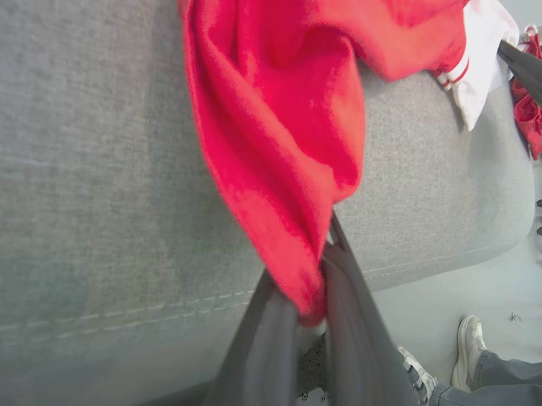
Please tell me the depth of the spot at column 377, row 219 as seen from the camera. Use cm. 17
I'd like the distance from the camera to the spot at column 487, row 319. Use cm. 102
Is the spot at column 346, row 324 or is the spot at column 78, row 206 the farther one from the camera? spot at column 78, row 206
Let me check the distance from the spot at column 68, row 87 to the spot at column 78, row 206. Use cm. 3
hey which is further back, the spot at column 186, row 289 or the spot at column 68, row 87 spot at column 186, row 289
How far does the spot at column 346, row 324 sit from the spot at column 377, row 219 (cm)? 12
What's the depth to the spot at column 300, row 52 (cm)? 10
